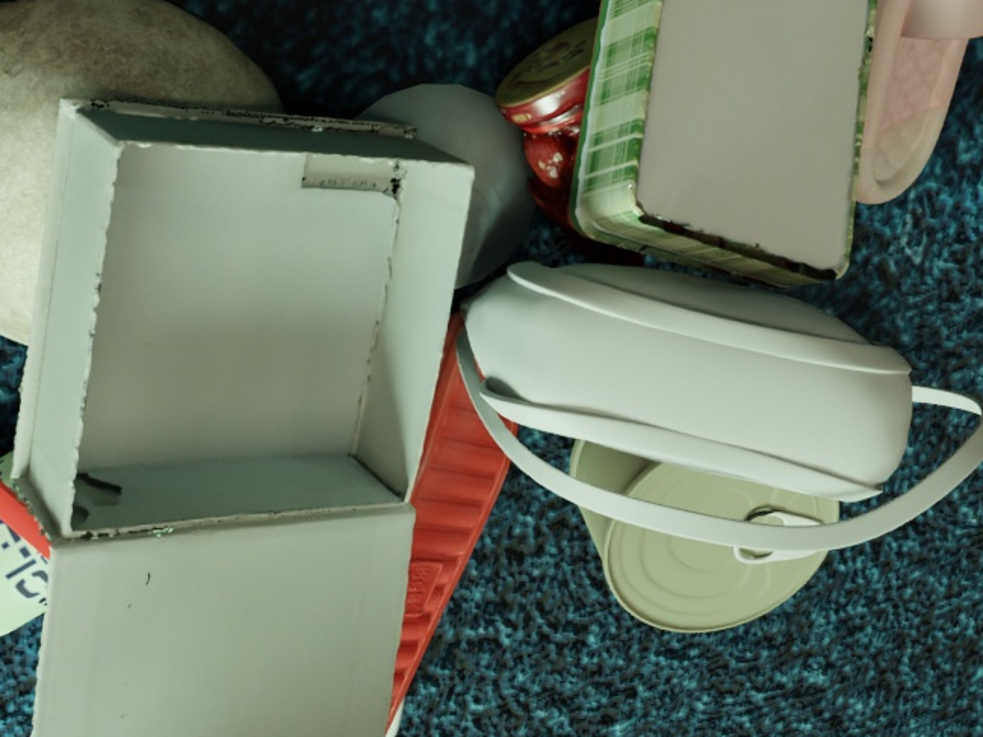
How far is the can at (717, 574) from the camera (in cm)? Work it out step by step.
Edge pixels: (569, 456), (837, 520)
True size ~ 14.8 cm
Size in pixels = sqrt((837 - 569)**2 + (520 - 456)**2) = 276 px
Focal length ~ 1390 px
Depth = focal length * true size / size in pixels = 1390 * 14.8 / 276 = 74.5 cm
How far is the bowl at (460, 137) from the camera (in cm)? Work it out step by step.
Edge pixels: (405, 88), (506, 264)
True size ~ 9.6 cm
Size in pixels = sqrt((506 - 405)**2 + (264 - 88)**2) = 203 px
Depth = focal length * true size / size in pixels = 1390 * 9.6 / 203 = 65.7 cm
